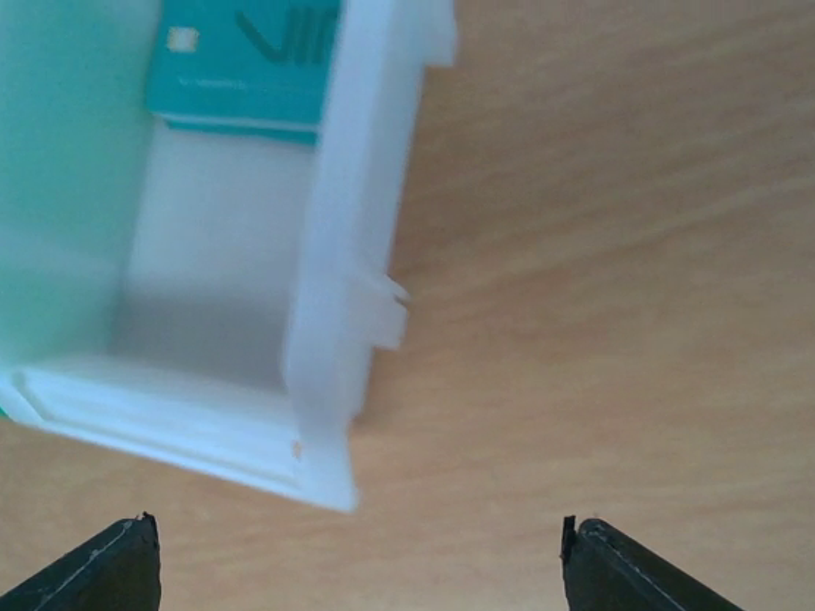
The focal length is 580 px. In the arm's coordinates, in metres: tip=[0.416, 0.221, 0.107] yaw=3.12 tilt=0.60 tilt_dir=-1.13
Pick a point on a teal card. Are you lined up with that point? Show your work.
Teal card: pixel (244, 59)
Where the gripper would land if lowered vertically: (444, 474)
Offset right in the image ≈ -0.066 m
Offset up in the image ≈ 0.142 m
Image right, in the arm's axes = (cos(yaw), sin(yaw)) = (cos(3.12), sin(3.12)) = (-1.000, 0.022)
Image up, in the arm's axes = (-sin(yaw), cos(yaw)) = (-0.022, -1.000)
Move = offset right × image right + offset up × image up = -0.066 × (-1.000, 0.022) + 0.142 × (-0.022, -1.000) = (0.063, -0.143) m
Target = tip + move = (0.416, 0.221) + (0.063, -0.143) = (0.479, 0.078) m
Distance to move = √(0.063² + (-0.143)²) = 0.156 m
Lined up (within 0.02 m)? 0.156 ≥ 0.02, so no
